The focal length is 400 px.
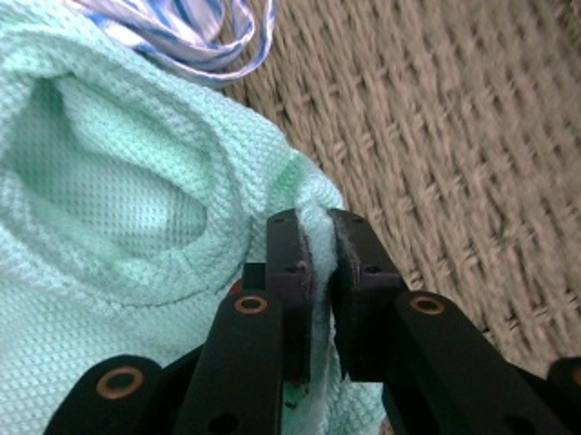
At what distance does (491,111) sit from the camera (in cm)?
14.8

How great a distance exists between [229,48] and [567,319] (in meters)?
0.152

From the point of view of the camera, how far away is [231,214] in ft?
0.356

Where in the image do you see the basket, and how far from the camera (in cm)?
(483, 164), 14.6 cm

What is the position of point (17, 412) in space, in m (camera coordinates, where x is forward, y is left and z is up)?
(0.091, 0.065, -0.046)

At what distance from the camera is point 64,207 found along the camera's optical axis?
10.7 centimetres

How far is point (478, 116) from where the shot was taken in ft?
0.485

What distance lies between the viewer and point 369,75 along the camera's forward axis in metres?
0.146

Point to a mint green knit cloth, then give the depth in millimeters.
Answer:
(78, 207), 108 millimeters

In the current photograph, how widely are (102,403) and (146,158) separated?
2.64 inches

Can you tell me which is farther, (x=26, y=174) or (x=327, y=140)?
(x=327, y=140)

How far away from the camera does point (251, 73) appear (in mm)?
143

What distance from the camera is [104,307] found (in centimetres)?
10.0

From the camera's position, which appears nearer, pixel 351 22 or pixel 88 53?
pixel 88 53

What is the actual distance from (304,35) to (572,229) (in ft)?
0.400

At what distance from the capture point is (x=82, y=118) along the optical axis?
0.099m

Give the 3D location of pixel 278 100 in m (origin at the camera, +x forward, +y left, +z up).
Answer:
(0.144, 0.004, 0.043)

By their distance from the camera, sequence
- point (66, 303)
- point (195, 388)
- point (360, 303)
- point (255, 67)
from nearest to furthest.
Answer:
1. point (195, 388)
2. point (360, 303)
3. point (66, 303)
4. point (255, 67)
